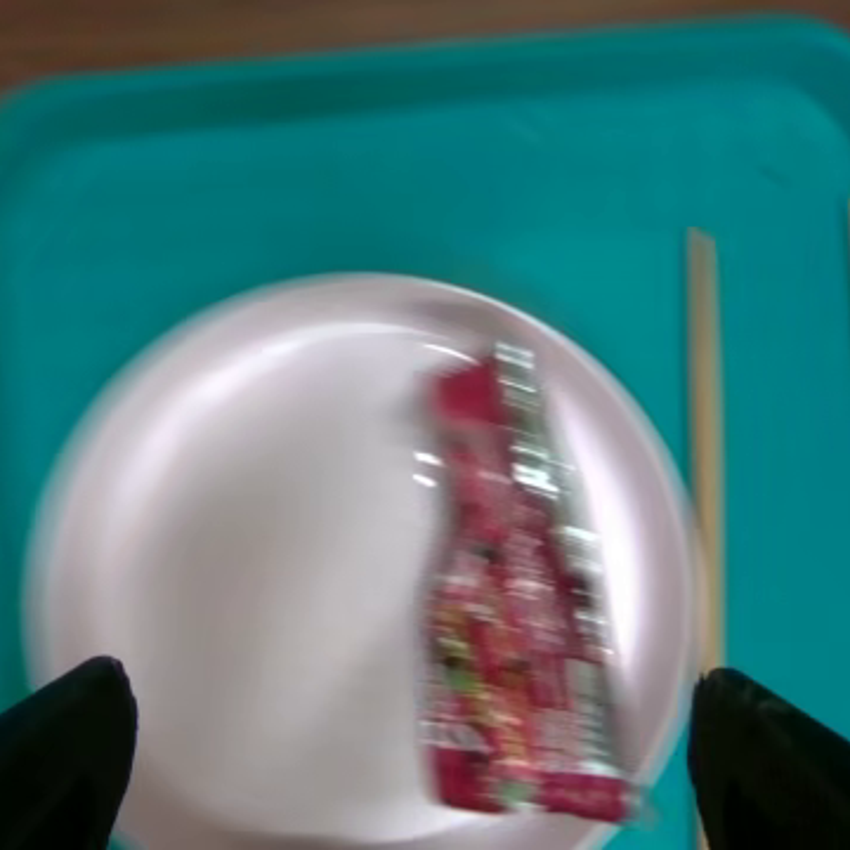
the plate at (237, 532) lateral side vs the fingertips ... Left
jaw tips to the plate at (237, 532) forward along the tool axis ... 12.7 cm
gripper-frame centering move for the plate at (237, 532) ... 5.4 cm to the left, then 6.1 cm down
